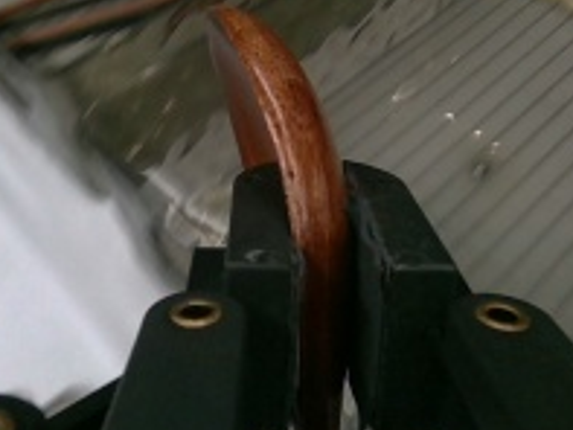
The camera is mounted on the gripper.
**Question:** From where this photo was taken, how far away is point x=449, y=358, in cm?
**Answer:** 7.0 cm

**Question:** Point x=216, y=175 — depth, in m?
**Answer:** 0.270 m

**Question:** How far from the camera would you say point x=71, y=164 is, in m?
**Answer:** 0.263 m

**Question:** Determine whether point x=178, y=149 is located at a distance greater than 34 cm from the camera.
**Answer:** no

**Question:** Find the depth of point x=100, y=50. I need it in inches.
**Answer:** 8.3 in

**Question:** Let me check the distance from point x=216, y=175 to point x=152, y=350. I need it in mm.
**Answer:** 209 mm

